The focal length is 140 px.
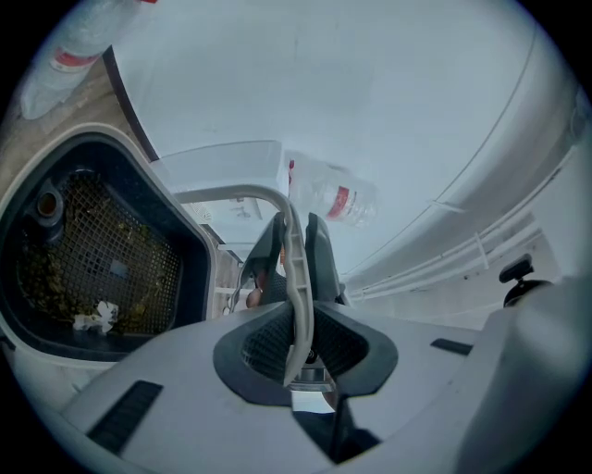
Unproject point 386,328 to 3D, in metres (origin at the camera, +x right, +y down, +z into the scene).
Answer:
(0.049, 0.051, 0.061)

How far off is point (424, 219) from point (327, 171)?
1.300 m

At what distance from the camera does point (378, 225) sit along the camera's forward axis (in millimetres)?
1207

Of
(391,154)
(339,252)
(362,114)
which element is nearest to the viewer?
(362,114)

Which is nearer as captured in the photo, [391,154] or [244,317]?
[244,317]

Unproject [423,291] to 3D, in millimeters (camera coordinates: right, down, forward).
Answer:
(2604, 1149, 2193)

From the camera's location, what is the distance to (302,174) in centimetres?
62.0

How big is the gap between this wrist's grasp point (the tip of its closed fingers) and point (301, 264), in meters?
0.031

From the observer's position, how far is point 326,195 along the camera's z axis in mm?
647

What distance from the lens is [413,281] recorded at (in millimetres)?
1918

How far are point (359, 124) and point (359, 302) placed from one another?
14.198 feet

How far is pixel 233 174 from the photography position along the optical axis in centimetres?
48.9

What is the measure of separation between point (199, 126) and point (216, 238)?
1.153m

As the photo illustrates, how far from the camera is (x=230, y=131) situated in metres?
0.475

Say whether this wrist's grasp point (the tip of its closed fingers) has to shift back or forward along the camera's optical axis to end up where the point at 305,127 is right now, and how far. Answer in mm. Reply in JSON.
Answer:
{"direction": "forward", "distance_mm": 380}

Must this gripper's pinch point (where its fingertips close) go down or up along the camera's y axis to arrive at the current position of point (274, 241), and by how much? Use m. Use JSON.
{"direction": "up", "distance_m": 0.048}

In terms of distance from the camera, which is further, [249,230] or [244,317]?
[249,230]

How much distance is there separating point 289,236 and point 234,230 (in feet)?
4.031

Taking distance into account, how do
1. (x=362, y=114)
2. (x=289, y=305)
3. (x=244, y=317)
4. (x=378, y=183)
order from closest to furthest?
(x=244, y=317)
(x=289, y=305)
(x=362, y=114)
(x=378, y=183)

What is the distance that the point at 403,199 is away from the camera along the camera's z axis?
2.854ft

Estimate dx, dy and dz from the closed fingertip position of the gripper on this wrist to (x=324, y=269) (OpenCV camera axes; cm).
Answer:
(1.4, -2.5, 0.2)

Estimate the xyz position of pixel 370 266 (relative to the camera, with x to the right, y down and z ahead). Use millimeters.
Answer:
(1523, 635, 2678)

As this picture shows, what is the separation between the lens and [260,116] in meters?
0.434

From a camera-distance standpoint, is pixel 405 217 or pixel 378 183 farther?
pixel 405 217

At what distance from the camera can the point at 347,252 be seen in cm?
179.0

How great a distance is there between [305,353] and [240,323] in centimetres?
6.2

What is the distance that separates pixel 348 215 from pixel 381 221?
0.650 meters
